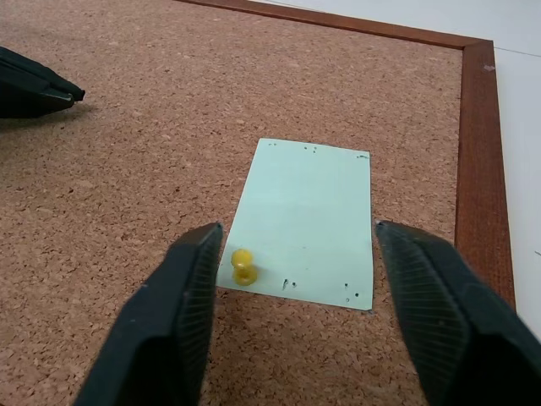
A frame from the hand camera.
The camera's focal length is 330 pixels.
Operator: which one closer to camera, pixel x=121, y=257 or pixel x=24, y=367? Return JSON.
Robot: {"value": "pixel x=24, y=367"}
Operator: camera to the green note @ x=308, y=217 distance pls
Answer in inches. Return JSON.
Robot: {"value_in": 5.0}
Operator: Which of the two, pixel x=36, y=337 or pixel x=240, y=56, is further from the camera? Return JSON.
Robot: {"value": "pixel x=240, y=56"}
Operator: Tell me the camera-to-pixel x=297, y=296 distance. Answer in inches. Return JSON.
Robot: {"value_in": 4.2}
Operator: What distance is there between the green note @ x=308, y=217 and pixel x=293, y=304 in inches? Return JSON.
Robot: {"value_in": 1.4}
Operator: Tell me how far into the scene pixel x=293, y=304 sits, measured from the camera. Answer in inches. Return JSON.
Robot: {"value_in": 4.1}
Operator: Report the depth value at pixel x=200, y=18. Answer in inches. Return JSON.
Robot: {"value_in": 9.7}
